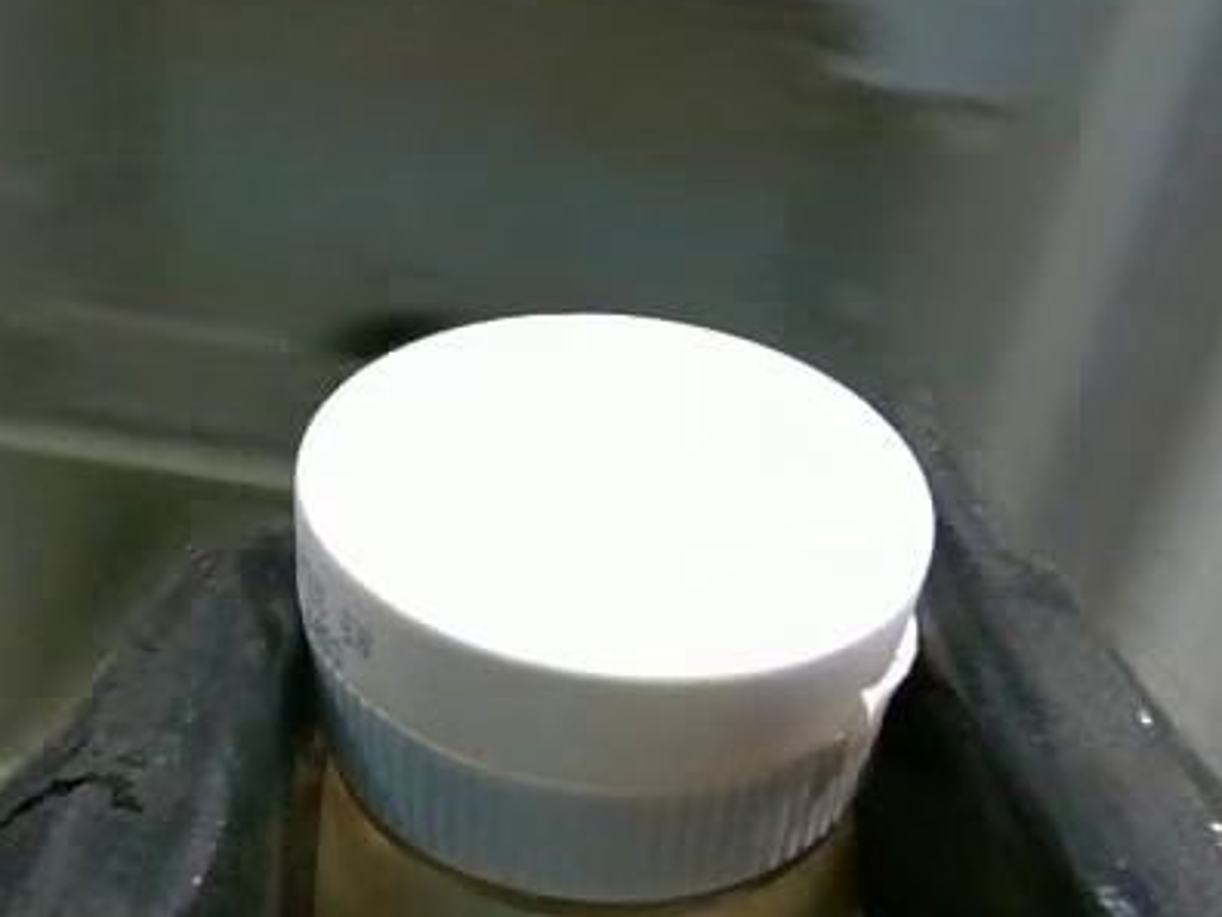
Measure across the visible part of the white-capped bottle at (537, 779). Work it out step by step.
True size: about 3.1 cm
Edge pixels: (332, 783), (860, 775)
Apparent size = sqrt((860 - 332)^2 + (783 - 775)^2) = 528 px
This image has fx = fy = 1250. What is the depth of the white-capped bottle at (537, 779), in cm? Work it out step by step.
Depth = focal length * true size / apparent size = 1250 * 3.1 / 528 = 7.3 cm
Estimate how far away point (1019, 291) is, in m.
0.36
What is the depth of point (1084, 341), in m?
0.32
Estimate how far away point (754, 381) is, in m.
0.08
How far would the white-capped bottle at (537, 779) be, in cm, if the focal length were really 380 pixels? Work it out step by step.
Depth = focal length * true size / apparent size = 380 * 3.1 / 528 = 2.2 cm
